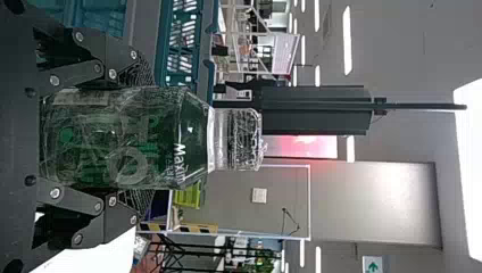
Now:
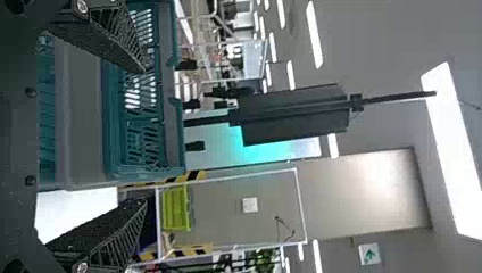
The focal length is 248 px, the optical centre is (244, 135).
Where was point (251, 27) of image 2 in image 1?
[284, 28]
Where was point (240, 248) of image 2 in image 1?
[244, 234]
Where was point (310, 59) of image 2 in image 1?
[340, 65]
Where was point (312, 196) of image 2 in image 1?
[322, 196]
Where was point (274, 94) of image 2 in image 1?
[299, 88]
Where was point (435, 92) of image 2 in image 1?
[466, 106]
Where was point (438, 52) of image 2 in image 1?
[476, 68]
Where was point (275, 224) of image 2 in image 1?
[282, 216]
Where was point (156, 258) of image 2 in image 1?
[163, 230]
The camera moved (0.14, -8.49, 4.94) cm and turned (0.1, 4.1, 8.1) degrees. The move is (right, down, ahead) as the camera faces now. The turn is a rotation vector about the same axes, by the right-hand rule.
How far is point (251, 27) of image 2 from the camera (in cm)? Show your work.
Match in image 1: (284, 28)
Lens distortion: small
With the camera's turn undone = (284, 28) rotated by (-0.1, -4.1, -8.1) degrees = (251, 26)
Parallax in y = 26 - 27 = -1 px, too small to triangulate
Depth by eye: about 802.0 cm
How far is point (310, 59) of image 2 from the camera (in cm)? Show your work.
Match in image 1: (340, 65)
Lens distortion: small
With the camera's turn undone = (340, 65) rotated by (-0.1, -4.1, -8.1) degrees = (310, 56)
Parallax in y = 56 - 59 = -3 px, too small to triangulate
Depth by eye: about 471.8 cm
